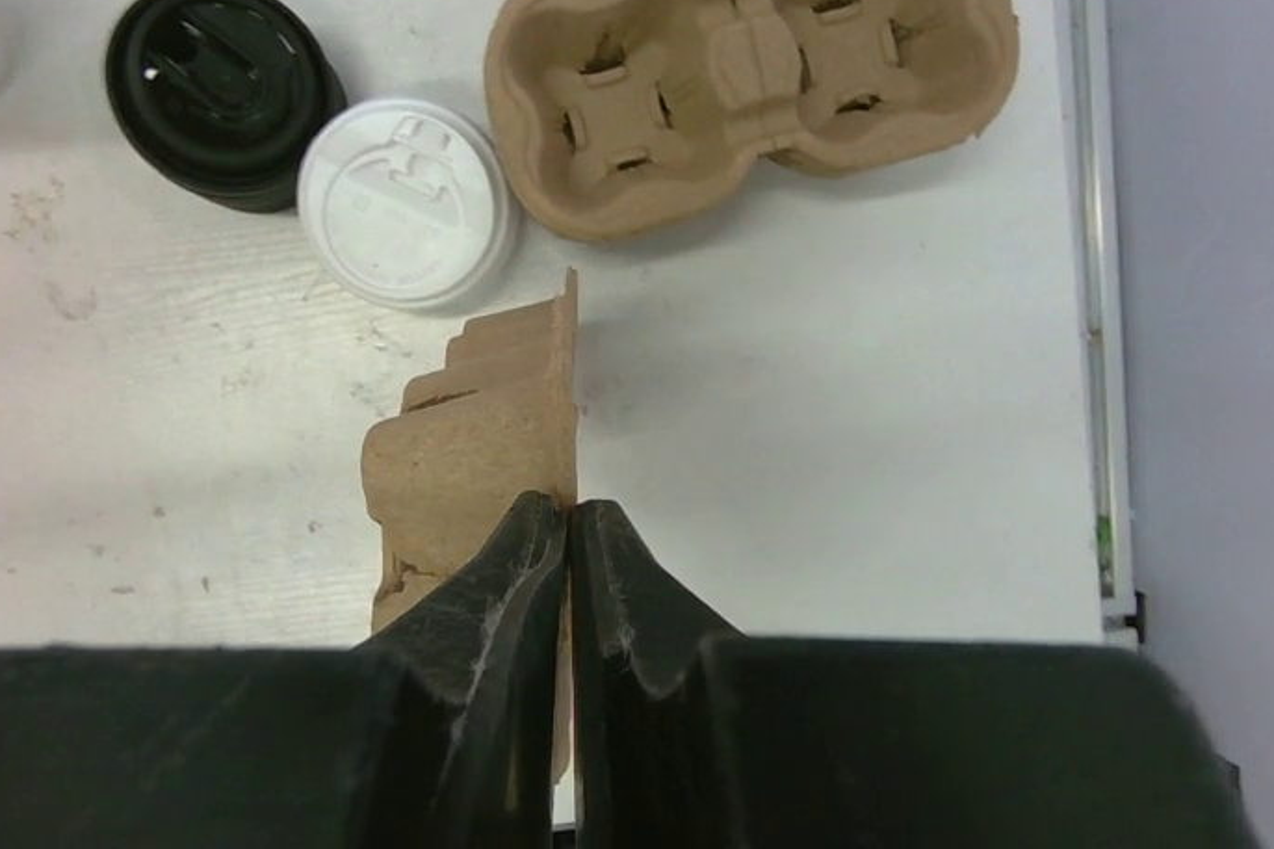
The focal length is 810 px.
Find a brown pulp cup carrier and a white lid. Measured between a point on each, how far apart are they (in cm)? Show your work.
Brown pulp cup carrier: pixel (831, 64), depth ≈ 35.9 cm
White lid: pixel (409, 212), depth ≈ 33.6 cm
Offset across the image ≈ 19.7 cm
Depth offset = 35.9 − 33.6 = 2.3 cm
Distance = √(offset across the image² + depth offset²) = √(19.7² + 2.3²) = 19.8 cm
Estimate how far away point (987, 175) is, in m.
0.40
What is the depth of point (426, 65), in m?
0.39
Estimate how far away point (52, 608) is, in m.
0.41
